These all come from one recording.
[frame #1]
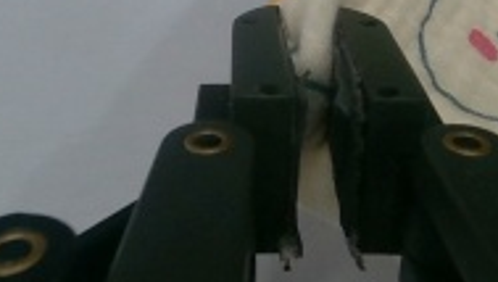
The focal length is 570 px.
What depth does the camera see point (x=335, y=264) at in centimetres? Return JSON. {"estimate_cm": 13.6}
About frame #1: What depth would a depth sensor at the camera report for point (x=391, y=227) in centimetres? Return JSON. {"estimate_cm": 8.5}
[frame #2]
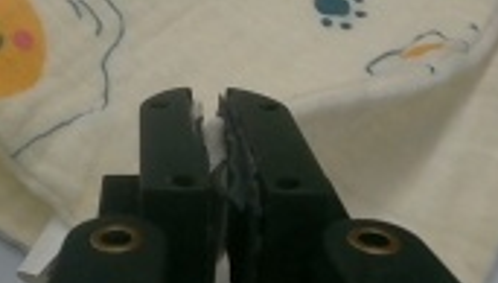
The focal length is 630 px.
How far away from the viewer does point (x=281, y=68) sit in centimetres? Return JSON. {"estimate_cm": 18.3}
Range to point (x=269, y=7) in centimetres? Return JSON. {"estimate_cm": 19.8}
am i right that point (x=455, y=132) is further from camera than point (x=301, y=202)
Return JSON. {"estimate": true}
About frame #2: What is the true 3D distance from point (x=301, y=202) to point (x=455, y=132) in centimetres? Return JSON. {"estimate_cm": 11.2}
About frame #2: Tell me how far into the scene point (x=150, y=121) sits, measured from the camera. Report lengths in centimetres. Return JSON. {"estimate_cm": 10.1}
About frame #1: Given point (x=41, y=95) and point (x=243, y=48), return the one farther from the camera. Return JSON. {"estimate": "point (x=41, y=95)"}
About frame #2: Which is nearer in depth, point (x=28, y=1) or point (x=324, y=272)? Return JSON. {"estimate": "point (x=324, y=272)"}
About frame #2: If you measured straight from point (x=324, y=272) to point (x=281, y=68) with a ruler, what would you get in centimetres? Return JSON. {"estimate_cm": 11.3}
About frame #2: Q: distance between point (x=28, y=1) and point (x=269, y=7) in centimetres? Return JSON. {"estimate_cm": 7.4}
